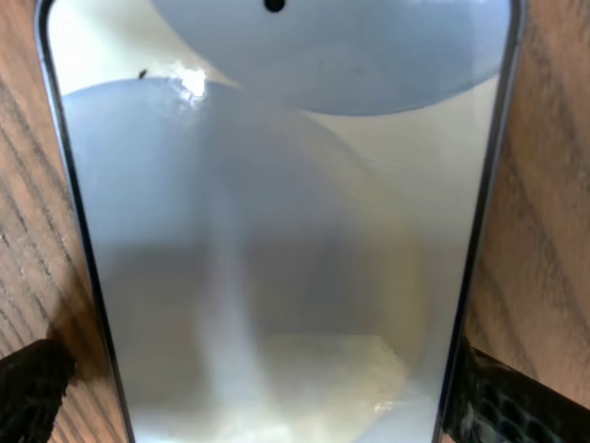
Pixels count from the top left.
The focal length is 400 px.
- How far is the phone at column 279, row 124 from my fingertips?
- 5.6 cm
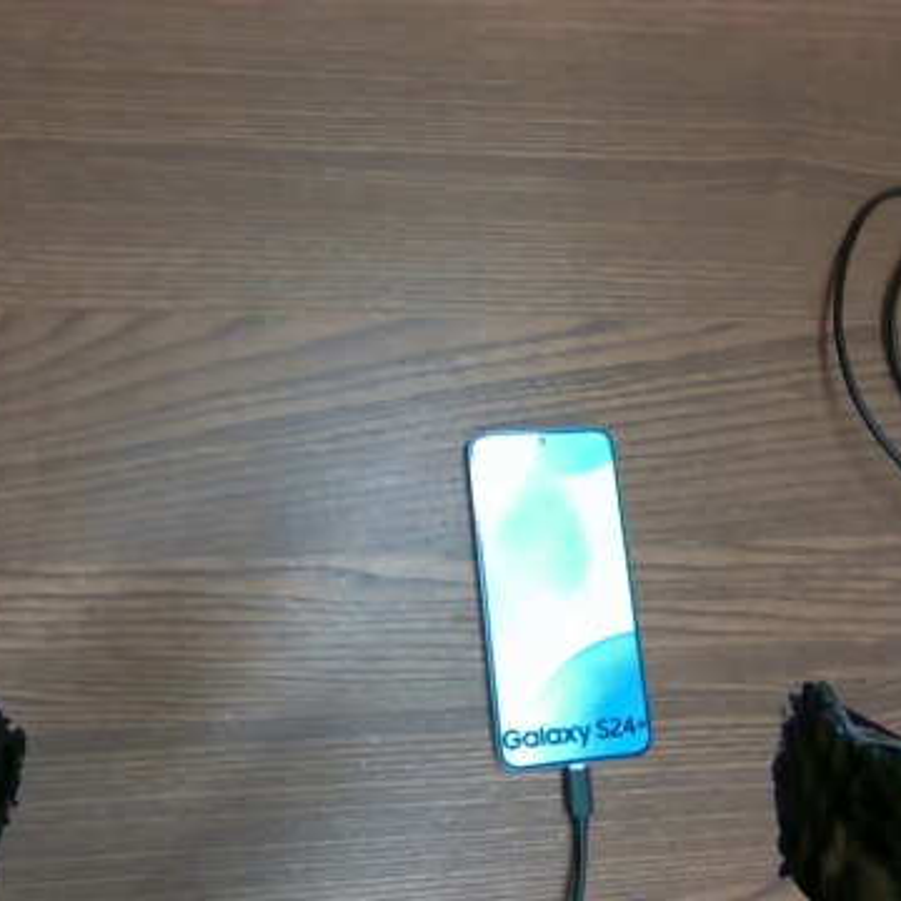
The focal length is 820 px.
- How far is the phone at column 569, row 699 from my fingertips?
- 30.6 cm
